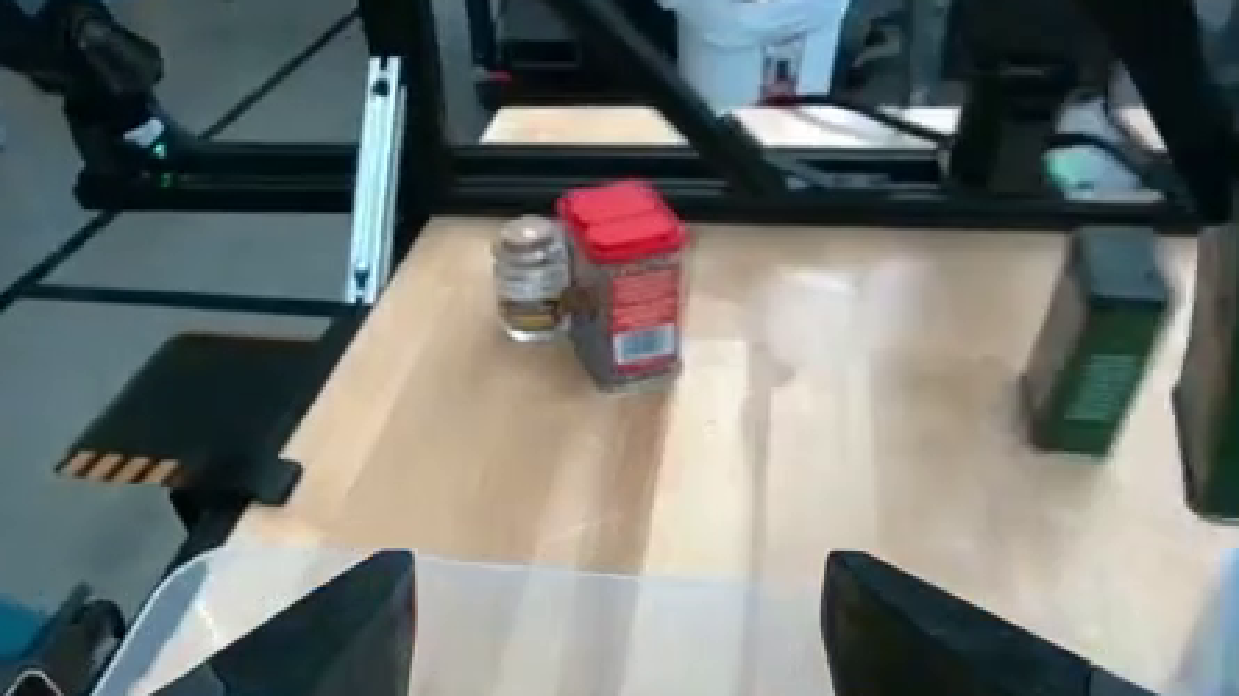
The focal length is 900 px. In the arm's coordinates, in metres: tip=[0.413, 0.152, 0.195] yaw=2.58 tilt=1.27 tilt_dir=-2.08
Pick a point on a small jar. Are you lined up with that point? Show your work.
Small jar: at (533, 274)
Spot straight below the gripper: below the image
Gap right in the image ~ -0.035 m
Gap up in the image ~ 0.344 m
Image right, in the arm's axes = (cos(yaw), sin(yaw)) = (cos(2.58), sin(2.58)) = (-0.846, 0.533)
Image up, in the arm's axes = (-sin(yaw), cos(yaw)) = (-0.533, -0.846)
Move = gap right * image right + gap up * image up = -0.035 * (-0.846, 0.533) + 0.344 * (-0.533, -0.846) = (-0.154, -0.310) m
New position = tip + move = (0.413, 0.152) + (-0.154, -0.310) = (0.259, -0.158) m
Distance to move = sqrt((-0.154)**2 + (-0.310)**2) = 0.346 m
Lined up (within 0.02 m)? 0.346 >= 0.02, so no
